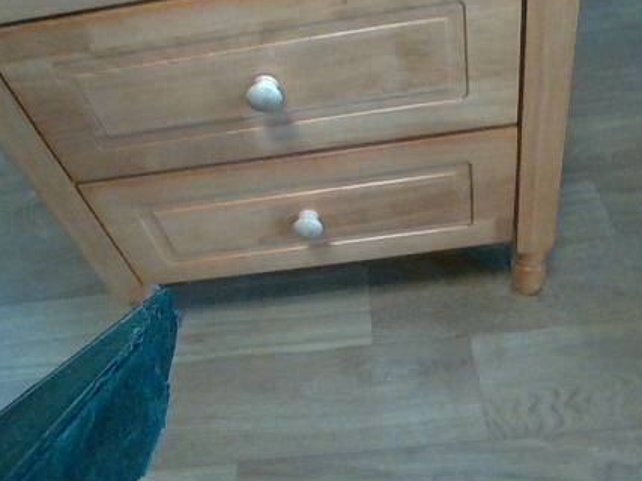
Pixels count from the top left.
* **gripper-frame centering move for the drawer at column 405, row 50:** Right: 1 in, down: 3 in.
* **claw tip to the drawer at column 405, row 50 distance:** 14 in.
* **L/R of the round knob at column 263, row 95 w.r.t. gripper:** Left.
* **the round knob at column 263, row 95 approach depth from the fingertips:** 13 in.
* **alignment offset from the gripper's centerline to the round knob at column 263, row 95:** Left: 3 in, down: 4 in.
